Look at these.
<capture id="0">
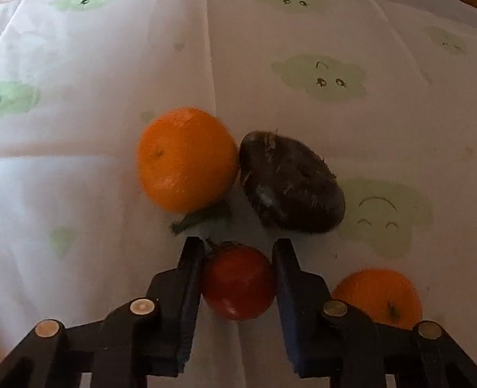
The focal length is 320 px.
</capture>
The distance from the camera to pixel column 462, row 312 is 13.3 cm.
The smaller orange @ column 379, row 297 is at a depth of 10.0 cm.
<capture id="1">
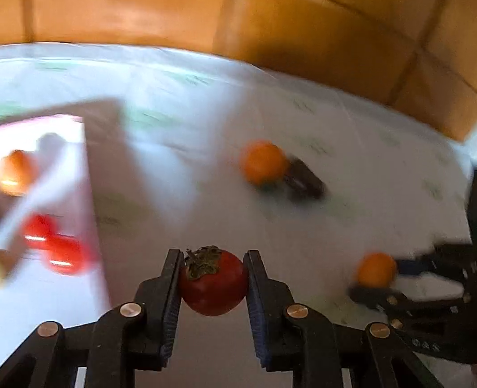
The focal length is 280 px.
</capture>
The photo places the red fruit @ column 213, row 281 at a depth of 9.9 cm.
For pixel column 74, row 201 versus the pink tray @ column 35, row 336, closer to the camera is the pink tray @ column 35, row 336.
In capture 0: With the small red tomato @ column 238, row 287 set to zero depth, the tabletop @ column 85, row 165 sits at 3.3 cm.
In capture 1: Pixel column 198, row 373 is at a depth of 14.5 cm.
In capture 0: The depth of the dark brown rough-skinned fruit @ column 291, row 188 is 11.3 cm.
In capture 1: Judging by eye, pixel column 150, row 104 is 29.6 cm from the camera.
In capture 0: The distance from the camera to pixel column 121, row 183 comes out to 13.6 cm.
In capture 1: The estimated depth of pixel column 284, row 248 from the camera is 22.8 cm.
